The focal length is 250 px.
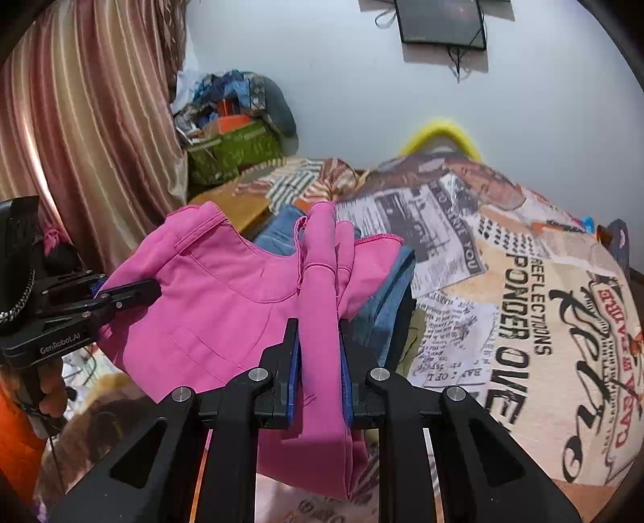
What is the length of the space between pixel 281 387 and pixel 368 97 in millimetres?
1337

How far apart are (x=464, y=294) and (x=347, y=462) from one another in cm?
29.3

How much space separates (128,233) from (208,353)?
141.2 centimetres

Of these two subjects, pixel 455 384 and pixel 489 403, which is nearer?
pixel 489 403

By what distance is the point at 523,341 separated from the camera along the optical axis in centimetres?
18.5

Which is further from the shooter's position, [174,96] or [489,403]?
[174,96]

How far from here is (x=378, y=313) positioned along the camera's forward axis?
0.228m

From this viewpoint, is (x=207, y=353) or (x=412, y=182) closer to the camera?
(x=207, y=353)

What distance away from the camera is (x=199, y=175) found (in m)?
1.342

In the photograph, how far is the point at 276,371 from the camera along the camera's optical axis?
3.28 inches

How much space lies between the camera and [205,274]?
18.1cm

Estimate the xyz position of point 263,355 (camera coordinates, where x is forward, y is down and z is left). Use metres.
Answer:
(0.092, 0.035, 0.020)

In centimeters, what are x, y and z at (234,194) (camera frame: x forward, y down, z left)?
(73.4, -22.9, 25.3)

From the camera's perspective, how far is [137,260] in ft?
0.551

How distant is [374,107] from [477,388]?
1283 mm

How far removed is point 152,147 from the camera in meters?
1.114

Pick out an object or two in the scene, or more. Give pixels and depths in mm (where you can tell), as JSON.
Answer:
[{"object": "curtain", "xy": [89, 132]}, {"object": "printed blanket", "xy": [523, 306], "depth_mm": 240}]

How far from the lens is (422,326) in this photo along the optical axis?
0.936ft
